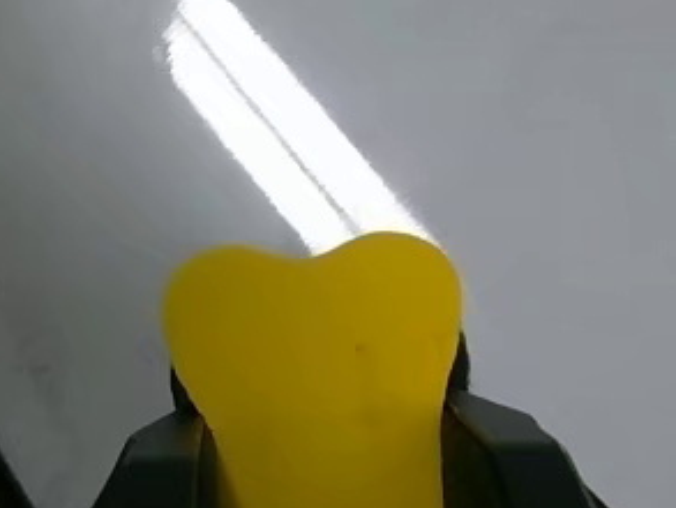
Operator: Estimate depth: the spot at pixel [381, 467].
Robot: It's 9.2 centimetres away.
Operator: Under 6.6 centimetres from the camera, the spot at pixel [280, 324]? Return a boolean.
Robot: False
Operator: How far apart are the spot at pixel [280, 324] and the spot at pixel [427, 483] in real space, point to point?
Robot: About 2.2 centimetres apart.
